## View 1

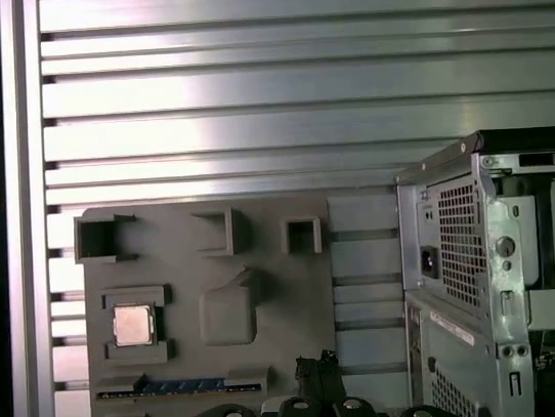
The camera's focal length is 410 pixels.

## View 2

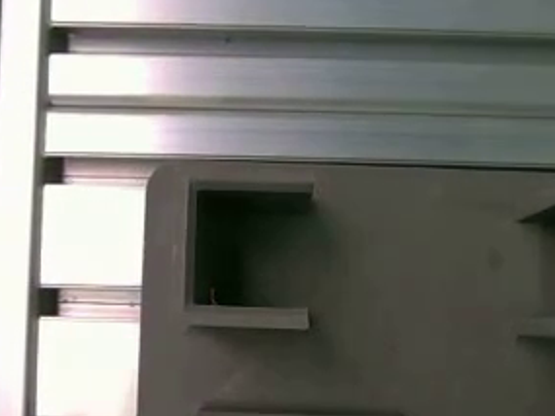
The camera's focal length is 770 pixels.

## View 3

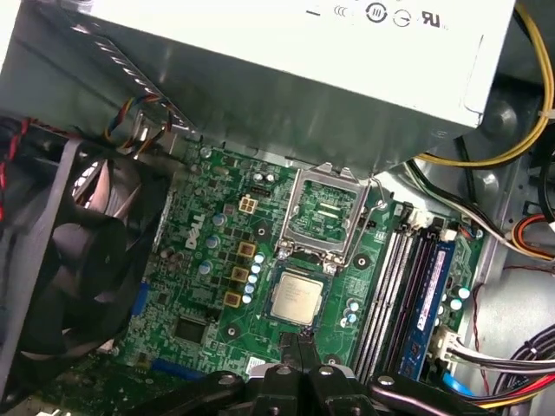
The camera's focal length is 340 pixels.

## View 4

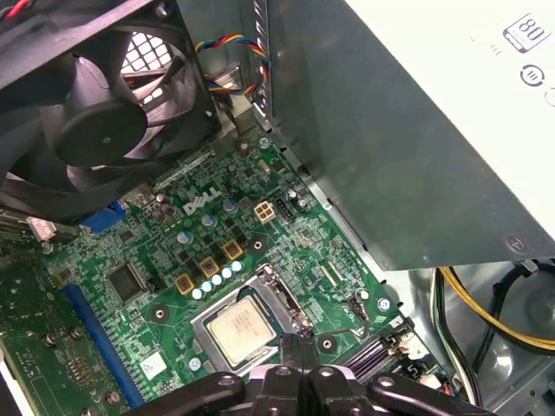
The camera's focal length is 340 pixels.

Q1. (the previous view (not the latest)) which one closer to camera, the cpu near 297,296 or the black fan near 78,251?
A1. The black fan.

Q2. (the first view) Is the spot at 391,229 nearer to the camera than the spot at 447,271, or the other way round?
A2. The spot at 447,271.

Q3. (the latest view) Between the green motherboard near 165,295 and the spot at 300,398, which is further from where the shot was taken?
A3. The green motherboard near 165,295.

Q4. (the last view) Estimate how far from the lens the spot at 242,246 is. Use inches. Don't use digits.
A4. Nine inches.

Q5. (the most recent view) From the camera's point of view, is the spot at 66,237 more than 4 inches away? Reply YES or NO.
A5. YES.

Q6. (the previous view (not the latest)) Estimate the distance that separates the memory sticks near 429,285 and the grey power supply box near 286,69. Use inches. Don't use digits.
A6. Seven inches.

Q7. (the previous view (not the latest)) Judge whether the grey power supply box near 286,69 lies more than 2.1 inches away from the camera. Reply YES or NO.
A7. YES.

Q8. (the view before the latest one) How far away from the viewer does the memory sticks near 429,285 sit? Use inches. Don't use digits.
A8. Nine inches.

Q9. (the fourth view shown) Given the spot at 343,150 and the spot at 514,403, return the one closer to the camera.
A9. The spot at 343,150.

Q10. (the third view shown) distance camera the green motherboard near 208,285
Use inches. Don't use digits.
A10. Ten inches.

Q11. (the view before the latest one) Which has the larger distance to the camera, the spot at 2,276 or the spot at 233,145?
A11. The spot at 233,145.

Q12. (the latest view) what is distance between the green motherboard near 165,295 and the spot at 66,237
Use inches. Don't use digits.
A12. Three inches.

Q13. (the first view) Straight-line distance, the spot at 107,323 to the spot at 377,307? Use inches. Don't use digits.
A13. Nine inches.

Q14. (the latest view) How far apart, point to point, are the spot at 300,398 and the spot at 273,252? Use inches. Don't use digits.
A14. Five inches.

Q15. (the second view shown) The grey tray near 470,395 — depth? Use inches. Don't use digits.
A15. Nine inches.

